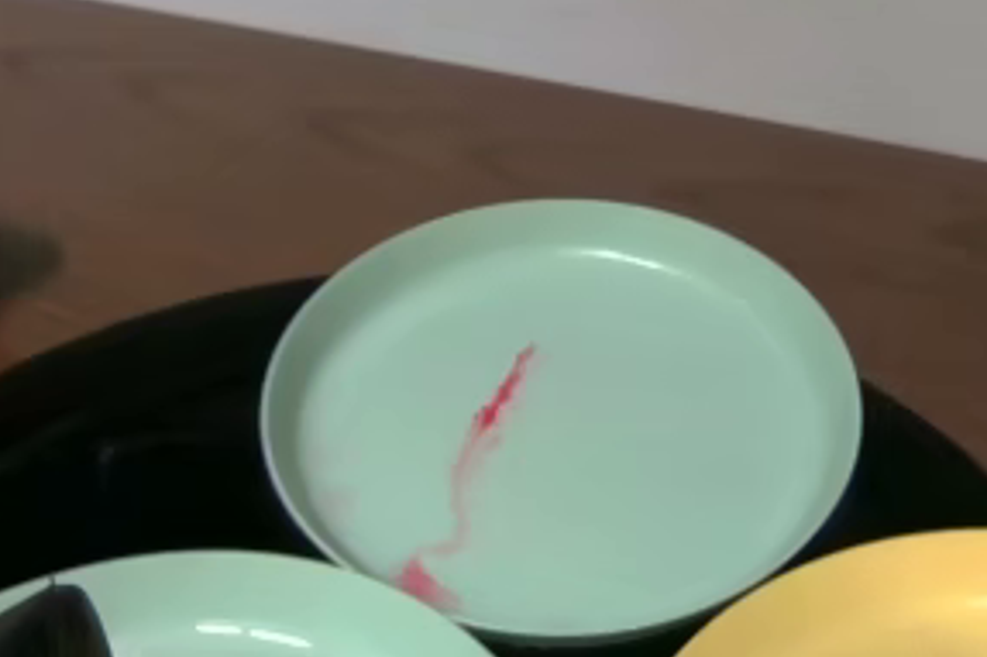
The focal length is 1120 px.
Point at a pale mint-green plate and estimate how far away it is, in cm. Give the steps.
Position in the image: (562, 383)
Endpoints: (263, 419), (858, 419)
Apparent span = 858 − 263 = 595 px
True span ≈ 18.0 cm
Distance from the camera = focal length × true span / apparent span = 1120 × 18.0 / 595 = 33.9 cm
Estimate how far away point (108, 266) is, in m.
0.44
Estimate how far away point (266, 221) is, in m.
0.48
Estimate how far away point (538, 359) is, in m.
0.38
